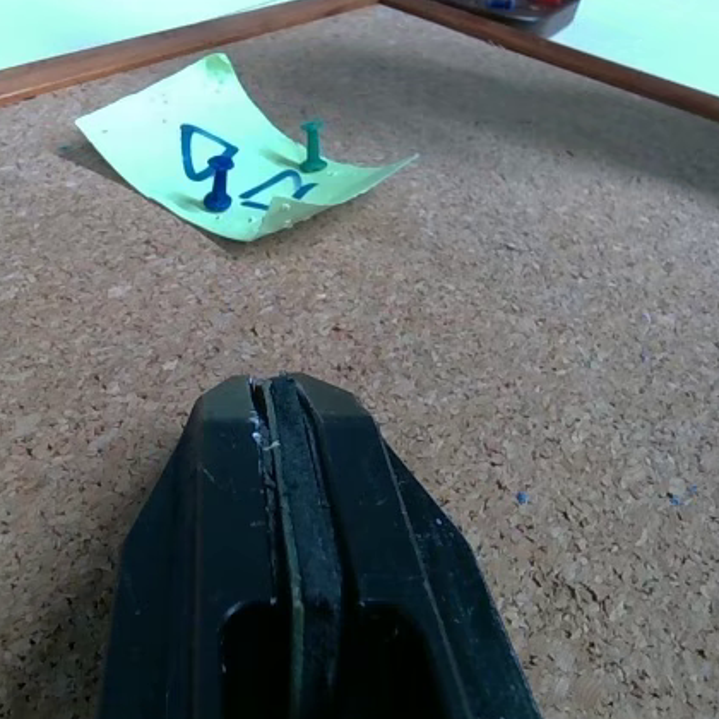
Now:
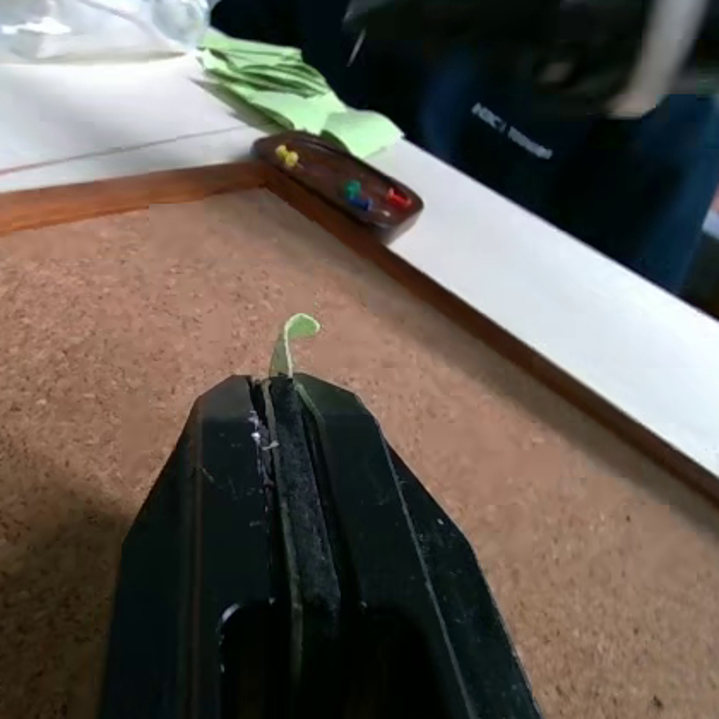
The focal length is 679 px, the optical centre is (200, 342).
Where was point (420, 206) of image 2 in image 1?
out of view
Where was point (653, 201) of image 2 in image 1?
out of view
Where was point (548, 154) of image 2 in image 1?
out of view
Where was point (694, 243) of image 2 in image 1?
out of view
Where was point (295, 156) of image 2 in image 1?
out of view
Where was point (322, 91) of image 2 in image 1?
out of view
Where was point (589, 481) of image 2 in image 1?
out of view
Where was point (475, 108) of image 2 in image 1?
out of view
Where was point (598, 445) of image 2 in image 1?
out of view
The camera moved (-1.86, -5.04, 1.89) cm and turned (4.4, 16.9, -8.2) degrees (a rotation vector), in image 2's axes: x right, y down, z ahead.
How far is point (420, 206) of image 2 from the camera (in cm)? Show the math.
Match in image 1: out of view, so can't triangulate
Estimated depth: about 38.0 cm
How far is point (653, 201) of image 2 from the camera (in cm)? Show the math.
Match in image 1: out of view, so can't triangulate
Estimated depth: about 61.8 cm
